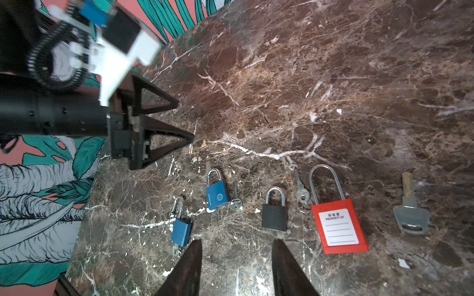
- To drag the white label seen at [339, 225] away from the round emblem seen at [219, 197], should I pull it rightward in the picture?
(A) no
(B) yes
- B
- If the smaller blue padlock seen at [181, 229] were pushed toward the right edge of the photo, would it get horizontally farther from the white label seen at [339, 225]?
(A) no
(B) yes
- A
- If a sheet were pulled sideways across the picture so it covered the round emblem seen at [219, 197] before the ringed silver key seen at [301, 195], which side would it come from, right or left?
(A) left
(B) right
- A
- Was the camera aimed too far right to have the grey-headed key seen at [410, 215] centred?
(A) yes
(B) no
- B
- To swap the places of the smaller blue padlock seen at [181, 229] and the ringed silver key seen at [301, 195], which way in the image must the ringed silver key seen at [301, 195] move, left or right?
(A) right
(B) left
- B
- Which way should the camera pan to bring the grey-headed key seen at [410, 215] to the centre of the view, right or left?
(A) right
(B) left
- A
